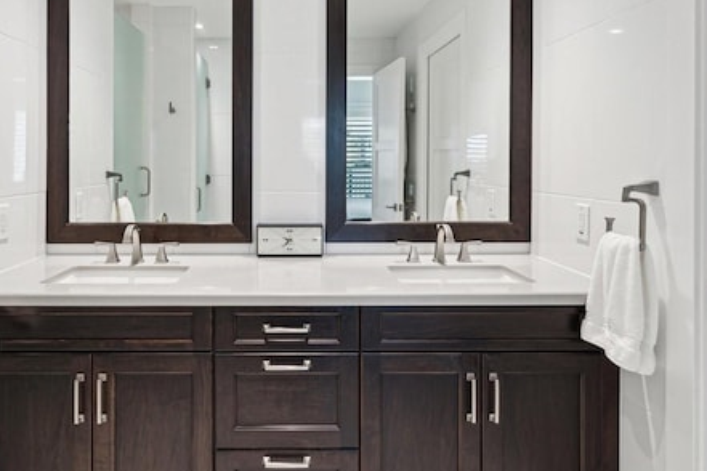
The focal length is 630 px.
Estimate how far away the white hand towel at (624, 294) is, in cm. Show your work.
Edge pixels: (627, 234), (617, 366)
Real span ≈ 33.7 cm
Span in the image = sqrt((627 - 617)^2 + (366 - 234)^2) = 132 px
Distance = focal length * real span / span in the image = 630 * 33.7 / 132 = 160.8 cm
